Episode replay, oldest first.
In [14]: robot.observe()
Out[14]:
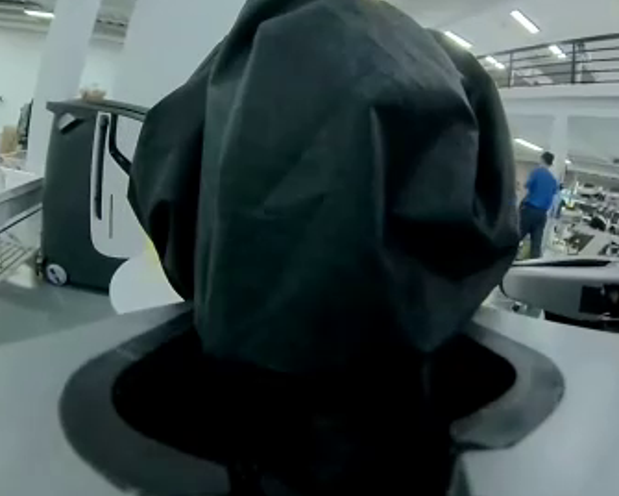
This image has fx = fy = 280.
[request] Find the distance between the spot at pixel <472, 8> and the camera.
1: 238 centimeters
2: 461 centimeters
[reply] 2
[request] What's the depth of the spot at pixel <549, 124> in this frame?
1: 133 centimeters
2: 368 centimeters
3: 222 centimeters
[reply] 2
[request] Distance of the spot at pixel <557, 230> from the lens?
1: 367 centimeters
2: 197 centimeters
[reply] 1
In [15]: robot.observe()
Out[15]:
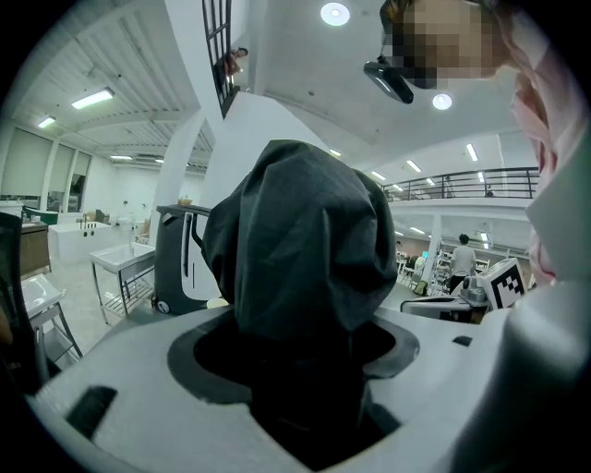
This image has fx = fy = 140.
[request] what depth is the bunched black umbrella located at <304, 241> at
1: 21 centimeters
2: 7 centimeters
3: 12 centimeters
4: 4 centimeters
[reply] 2
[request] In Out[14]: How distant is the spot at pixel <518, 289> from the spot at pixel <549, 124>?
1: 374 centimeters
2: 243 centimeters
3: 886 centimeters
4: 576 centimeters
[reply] 4
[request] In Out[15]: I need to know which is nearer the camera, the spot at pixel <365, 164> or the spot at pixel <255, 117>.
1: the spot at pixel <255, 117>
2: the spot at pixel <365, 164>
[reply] 1
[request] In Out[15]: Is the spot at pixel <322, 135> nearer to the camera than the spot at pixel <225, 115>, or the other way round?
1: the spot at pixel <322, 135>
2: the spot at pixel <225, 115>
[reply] 2
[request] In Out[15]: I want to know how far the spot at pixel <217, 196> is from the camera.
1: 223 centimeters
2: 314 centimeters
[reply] 1
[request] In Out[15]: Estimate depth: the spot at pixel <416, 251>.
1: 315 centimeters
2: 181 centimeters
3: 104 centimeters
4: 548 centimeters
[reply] 4
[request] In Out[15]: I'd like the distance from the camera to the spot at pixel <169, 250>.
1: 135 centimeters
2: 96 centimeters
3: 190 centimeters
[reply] 2
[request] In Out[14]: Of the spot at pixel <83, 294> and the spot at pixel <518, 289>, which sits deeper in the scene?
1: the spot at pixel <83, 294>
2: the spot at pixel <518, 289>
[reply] 1
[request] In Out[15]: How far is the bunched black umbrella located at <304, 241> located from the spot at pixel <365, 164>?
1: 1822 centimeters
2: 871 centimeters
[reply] 2
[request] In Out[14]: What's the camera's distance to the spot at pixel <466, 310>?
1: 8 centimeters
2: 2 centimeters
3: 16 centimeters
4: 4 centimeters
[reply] 1
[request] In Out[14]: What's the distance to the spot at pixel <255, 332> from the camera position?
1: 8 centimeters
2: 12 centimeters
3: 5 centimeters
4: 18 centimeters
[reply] 1
